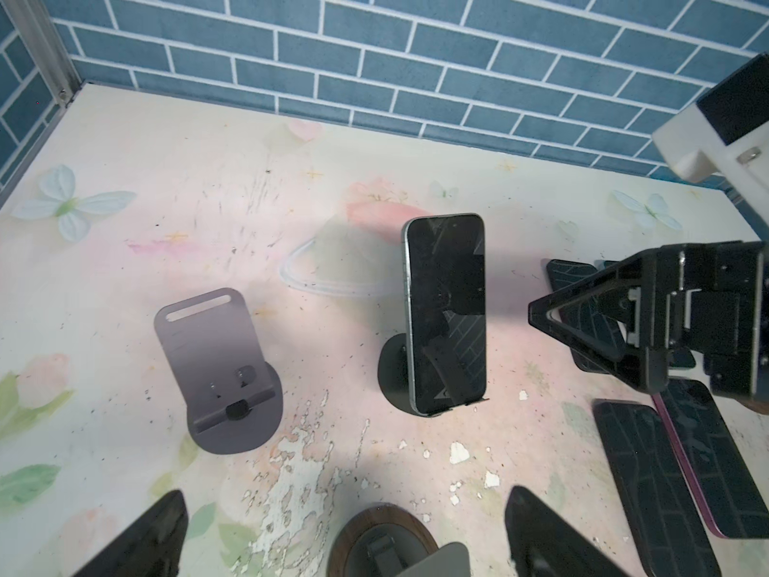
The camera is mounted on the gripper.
How long is the phone at (444, 241) at its longest point? 146 millimetres
What's the distance from my viewpoint to the phone at (444, 241)? 249 millimetres
